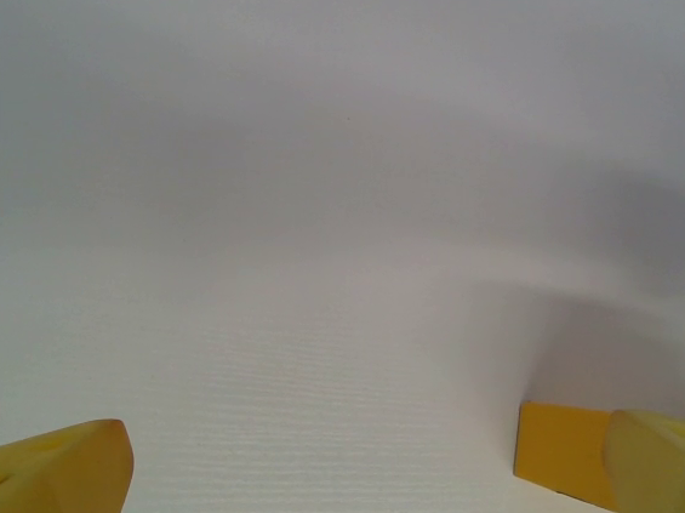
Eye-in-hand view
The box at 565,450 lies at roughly 237 millimetres from the camera.
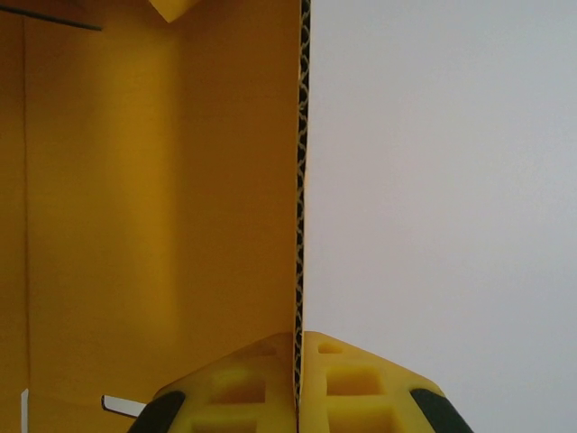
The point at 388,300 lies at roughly 394 millimetres from the camera.
